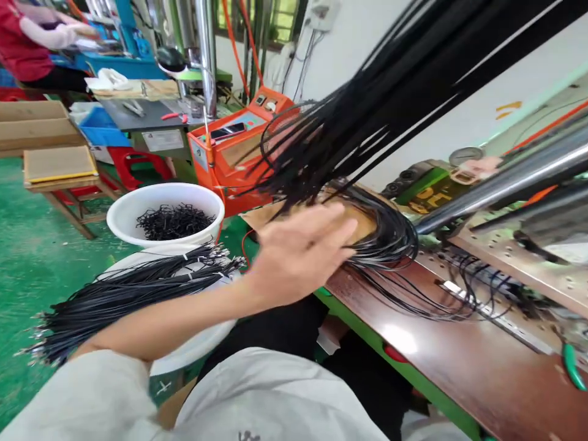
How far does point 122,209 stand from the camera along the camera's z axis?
2.617 feet

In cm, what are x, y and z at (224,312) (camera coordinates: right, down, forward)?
(-7.0, 12.2, 18.4)

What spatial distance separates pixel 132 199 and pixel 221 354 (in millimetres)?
977

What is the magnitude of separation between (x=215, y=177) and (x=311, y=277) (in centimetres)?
86.6

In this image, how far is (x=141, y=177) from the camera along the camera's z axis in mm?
1540

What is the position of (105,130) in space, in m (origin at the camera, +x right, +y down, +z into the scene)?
(-1.084, -0.689, 0.976)

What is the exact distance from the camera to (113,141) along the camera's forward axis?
1.049 meters

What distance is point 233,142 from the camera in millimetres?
782

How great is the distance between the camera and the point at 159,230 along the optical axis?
883 mm

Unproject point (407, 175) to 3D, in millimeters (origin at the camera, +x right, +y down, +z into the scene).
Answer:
(313, -167, 588)

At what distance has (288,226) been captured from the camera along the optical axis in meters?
0.168

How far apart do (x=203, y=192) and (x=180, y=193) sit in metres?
0.132

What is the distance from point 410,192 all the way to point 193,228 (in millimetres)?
938

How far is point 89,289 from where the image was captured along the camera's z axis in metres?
0.516

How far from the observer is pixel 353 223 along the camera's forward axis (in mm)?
173

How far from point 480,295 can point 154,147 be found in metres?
1.219

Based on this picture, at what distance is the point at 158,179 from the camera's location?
1.564 meters
